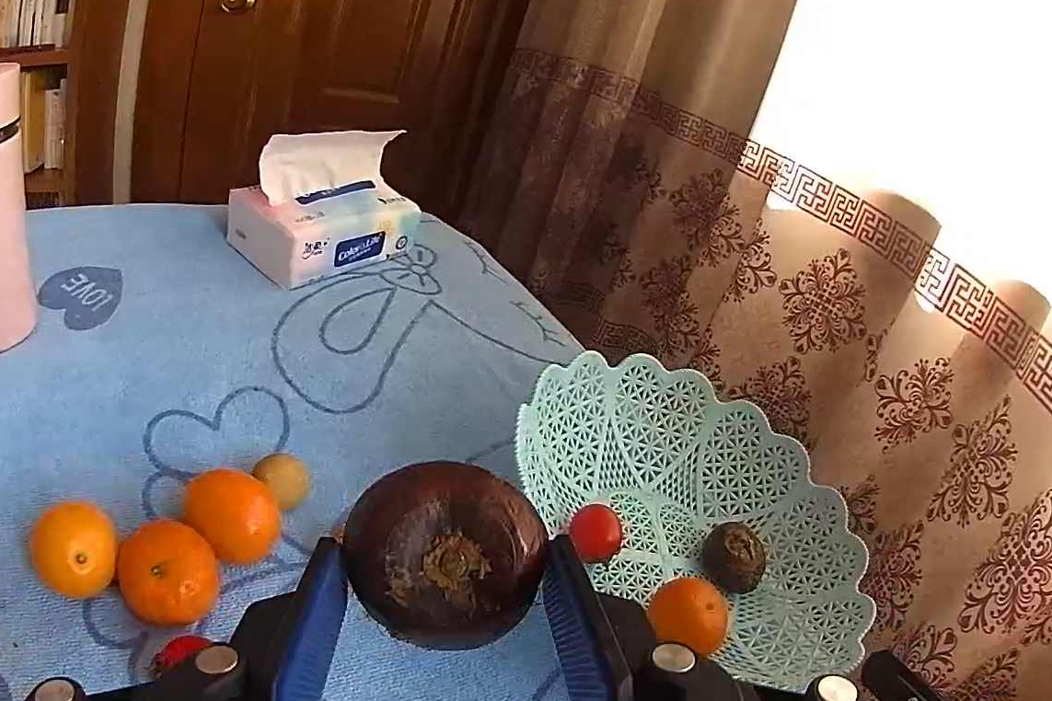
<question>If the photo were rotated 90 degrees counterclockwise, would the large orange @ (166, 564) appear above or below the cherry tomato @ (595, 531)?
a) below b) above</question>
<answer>a</answer>
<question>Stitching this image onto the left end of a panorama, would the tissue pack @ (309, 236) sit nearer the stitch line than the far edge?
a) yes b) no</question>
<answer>b</answer>
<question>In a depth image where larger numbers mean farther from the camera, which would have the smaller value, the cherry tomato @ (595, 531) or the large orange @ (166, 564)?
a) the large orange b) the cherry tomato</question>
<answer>a</answer>
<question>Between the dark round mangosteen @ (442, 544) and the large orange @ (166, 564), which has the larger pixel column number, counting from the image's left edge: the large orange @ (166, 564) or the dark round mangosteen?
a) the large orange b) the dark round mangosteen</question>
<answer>b</answer>
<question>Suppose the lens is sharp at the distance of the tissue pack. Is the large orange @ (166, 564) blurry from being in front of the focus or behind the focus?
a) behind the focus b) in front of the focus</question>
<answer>b</answer>
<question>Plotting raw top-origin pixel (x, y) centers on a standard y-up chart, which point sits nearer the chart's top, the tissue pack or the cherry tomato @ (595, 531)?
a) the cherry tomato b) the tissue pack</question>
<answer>a</answer>
